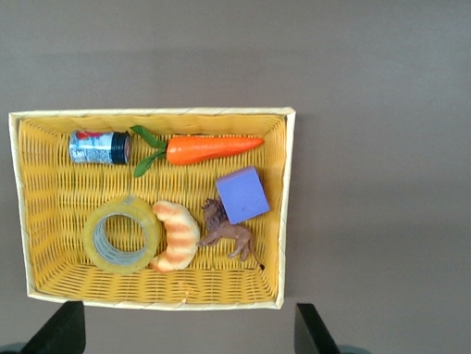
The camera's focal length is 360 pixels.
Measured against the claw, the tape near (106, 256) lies left.
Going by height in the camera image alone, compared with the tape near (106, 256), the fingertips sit lower.
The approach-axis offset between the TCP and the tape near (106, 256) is 37.4 centimetres.
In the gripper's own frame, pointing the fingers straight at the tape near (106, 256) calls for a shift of 15.4 centimetres left and 9.8 centimetres down.
